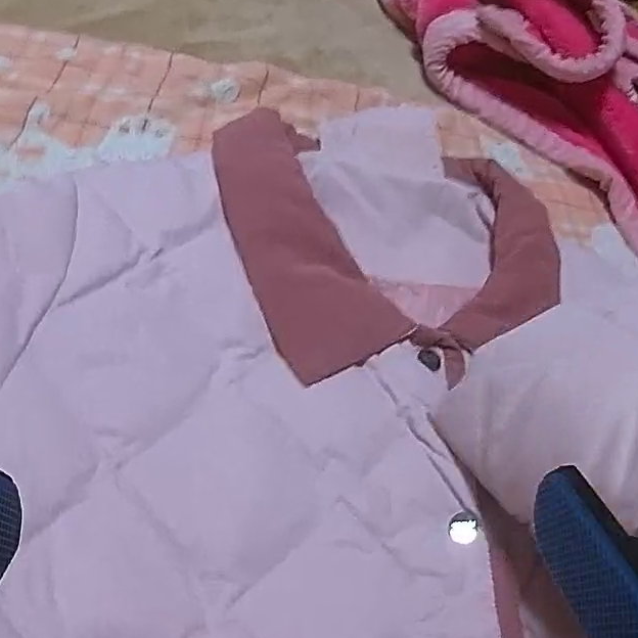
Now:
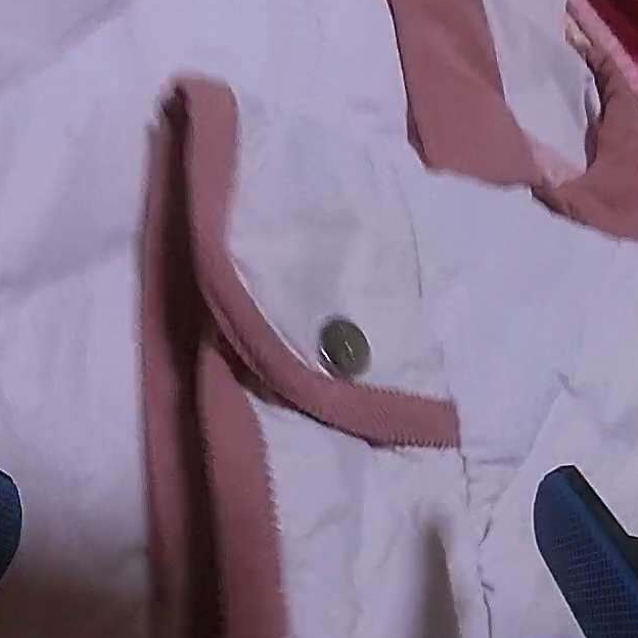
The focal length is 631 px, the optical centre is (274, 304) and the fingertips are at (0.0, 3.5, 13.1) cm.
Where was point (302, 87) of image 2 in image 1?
[173, 354]
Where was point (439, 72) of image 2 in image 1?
[290, 287]
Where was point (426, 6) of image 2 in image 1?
[266, 233]
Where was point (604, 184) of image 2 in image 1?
[496, 296]
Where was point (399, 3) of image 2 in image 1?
[242, 241]
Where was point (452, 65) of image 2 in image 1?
[303, 275]
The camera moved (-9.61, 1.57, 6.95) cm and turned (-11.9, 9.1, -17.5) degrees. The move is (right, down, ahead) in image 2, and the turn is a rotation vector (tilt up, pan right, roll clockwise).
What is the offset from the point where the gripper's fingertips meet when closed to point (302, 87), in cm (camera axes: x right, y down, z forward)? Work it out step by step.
In image 1: (173, 354)
Lens distortion: small
With the camera's turn undone = (173, 354) rotated by (11.9, -9.1, 17.5) degrees = (76, 173)
Disparity in x = 76 − 302 = -226 px
Pixels from centre = 76 − 274 = -198 px
Depth = (focal length × move right − pixels from centre × move ahead) / disparity = (631 × (-9.61) − (-198) × 6.95) / (-226) = (-6063.91 − (-1376.1)) / (-226) = -4687.81 / (-226) = 20.7 cm
Right of the camera ≈ 0.9 cm
Down from the camera ≈ -7.4 cm
From the fingertips = (right, down, depth) − fingertips = (0.9, -7.4, 20.7) − (0.0, 3.5, 13.1) = (0.9, -10.9, 7.6) cm
Between the fingers? no
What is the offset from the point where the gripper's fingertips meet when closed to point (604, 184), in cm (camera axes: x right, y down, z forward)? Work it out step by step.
In image 1: (496, 296)
Lens distortion: too large to triangulate
Depth ≈ 30.3 cm
Right of the camera ≈ 17.8 cm
Down from the camera ≈ -6.5 cm
From the fingertips = (right, down, depth) − fingertips = (17.8, -6.5, 30.3) − (0.0, 3.5, 13.1) = (17.8, -10.0, 17.2) cm
Between the fingers? no
